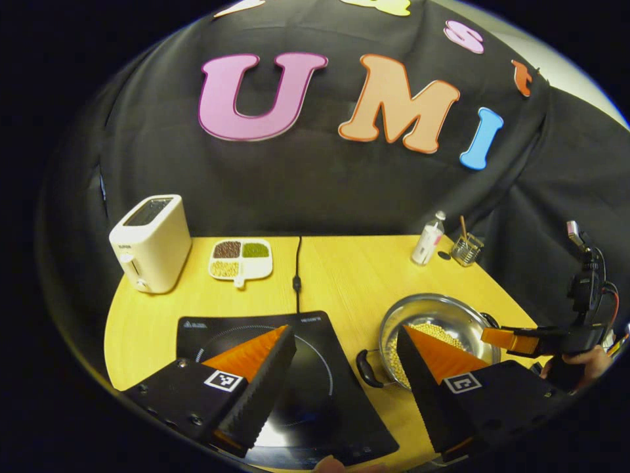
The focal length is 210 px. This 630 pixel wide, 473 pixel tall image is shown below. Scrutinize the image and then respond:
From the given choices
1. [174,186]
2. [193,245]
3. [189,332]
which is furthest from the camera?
[193,245]

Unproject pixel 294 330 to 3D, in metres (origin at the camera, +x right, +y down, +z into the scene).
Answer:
(-0.037, 0.170, 0.306)

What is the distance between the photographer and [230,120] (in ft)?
1.296

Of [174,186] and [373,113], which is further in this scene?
[174,186]

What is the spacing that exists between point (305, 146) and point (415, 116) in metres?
0.301

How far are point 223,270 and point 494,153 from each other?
0.964 metres

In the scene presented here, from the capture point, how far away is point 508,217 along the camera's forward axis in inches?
26.38

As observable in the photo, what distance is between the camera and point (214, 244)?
53.2cm

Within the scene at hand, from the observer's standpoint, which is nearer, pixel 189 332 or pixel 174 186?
pixel 189 332

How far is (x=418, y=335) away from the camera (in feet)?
0.379

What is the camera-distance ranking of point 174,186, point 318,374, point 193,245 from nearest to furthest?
point 318,374, point 174,186, point 193,245

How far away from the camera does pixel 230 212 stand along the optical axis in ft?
1.826

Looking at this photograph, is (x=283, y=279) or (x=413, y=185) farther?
(x=413, y=185)

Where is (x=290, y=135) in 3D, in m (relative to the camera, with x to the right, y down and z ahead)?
(-0.067, -0.270, 0.442)

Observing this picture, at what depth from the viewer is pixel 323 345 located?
0.932ft

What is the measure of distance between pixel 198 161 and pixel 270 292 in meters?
0.407

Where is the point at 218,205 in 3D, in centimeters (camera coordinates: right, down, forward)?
(-27.1, -9.8, 53.7)

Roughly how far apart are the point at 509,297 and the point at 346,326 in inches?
22.42

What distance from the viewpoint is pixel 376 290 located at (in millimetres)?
473

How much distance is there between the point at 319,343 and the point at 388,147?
528 mm

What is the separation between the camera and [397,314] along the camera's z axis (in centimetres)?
33.8

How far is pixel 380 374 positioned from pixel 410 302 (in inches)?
6.47

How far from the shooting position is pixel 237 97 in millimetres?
359
